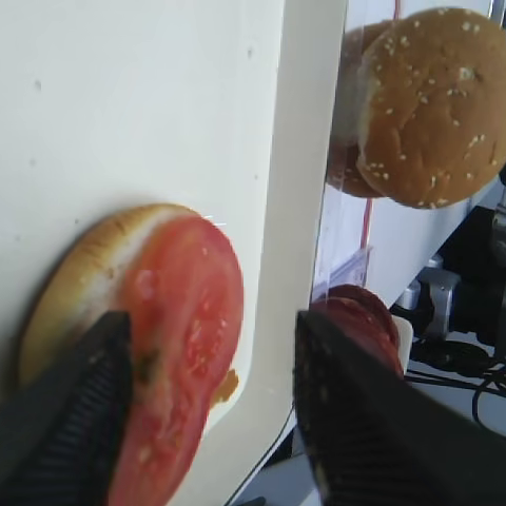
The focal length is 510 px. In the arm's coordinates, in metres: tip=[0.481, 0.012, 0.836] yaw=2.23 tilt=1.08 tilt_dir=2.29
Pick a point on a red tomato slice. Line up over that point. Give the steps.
Red tomato slice: pixel (182, 289)
Where the gripper would land: (137, 325)
Error right in the picture ≈ 0.019 m
Error up in the picture ≈ 0.002 m
Picture right, in the arm's axes = (cos(yaw), sin(yaw)) = (cos(2.23), sin(2.23)) = (-0.612, 0.790)
Picture up, in the arm's axes = (-sin(yaw), cos(yaw)) = (-0.790, -0.612)
Move = error right × picture right + error up × picture up = 0.019 × (-0.612, 0.790) + 0.002 × (-0.790, -0.612) = (-0.013, 0.014) m
Target = tip + move = (0.481, 0.012) + (-0.013, 0.014) = (0.468, 0.026) m
Distance to move = √((-0.013)² + 0.014²) = 0.019 m
Lined up already (within 0.02 m)? 0.019 < 0.02, so yes
